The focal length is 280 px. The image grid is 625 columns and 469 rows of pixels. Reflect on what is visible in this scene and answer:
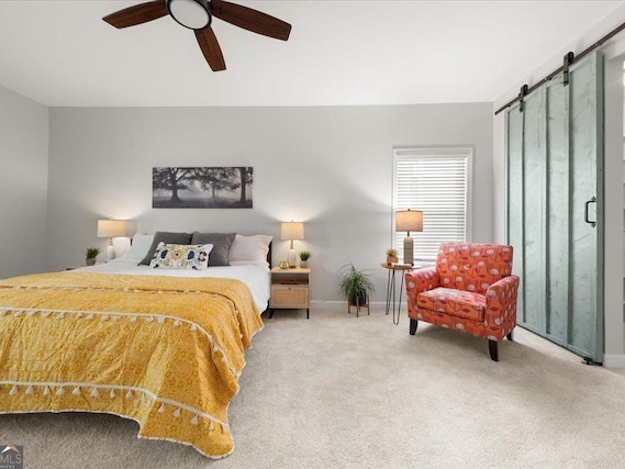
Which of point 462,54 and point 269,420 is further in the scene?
point 462,54

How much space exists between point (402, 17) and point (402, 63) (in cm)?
69

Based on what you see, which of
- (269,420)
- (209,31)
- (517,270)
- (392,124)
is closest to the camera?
(269,420)

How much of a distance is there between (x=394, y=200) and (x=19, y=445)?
13.4 feet

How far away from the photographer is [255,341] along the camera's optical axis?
282 centimetres

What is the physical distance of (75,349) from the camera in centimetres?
143

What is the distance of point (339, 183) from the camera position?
4053 millimetres

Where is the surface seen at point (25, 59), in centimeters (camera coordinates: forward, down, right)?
(294, -190, -312)

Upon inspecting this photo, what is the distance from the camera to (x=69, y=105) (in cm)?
404

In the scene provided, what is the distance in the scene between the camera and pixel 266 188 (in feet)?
13.3

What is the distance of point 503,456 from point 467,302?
4.38 ft

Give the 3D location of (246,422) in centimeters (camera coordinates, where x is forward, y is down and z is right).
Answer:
(161, 109, -39)

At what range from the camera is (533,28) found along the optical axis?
2.54m

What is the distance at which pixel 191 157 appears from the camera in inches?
159

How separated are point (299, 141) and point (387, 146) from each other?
1265 mm

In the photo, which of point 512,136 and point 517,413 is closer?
point 517,413

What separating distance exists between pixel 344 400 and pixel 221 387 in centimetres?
82

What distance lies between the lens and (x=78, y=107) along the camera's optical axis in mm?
4055

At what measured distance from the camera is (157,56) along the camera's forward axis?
289 centimetres

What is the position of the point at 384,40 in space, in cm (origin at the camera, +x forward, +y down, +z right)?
(264, -182, 67)

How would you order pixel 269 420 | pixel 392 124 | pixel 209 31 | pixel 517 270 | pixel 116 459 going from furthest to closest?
pixel 392 124 > pixel 517 270 > pixel 209 31 > pixel 269 420 > pixel 116 459

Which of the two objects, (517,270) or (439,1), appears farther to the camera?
(517,270)

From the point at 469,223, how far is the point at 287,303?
9.12 ft
